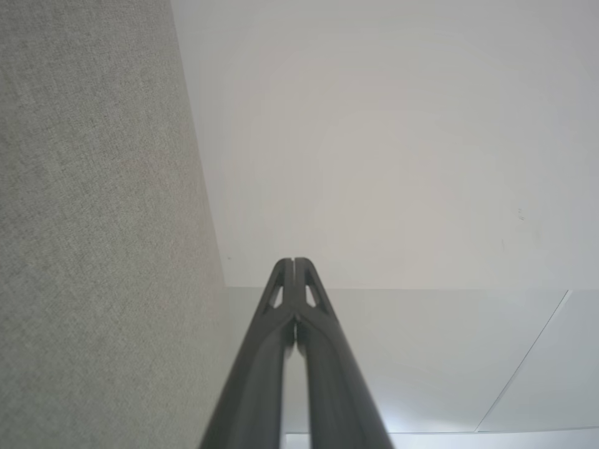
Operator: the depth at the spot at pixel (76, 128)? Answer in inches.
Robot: 6.7 inches
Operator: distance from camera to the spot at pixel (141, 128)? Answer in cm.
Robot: 24.3 centimetres
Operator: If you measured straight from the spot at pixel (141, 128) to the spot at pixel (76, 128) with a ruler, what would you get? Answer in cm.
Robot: 7.5 centimetres
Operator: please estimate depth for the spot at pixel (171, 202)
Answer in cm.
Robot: 29.6 centimetres
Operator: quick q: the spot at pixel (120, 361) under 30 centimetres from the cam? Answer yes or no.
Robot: Yes
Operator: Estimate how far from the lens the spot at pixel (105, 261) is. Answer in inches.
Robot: 7.6 inches
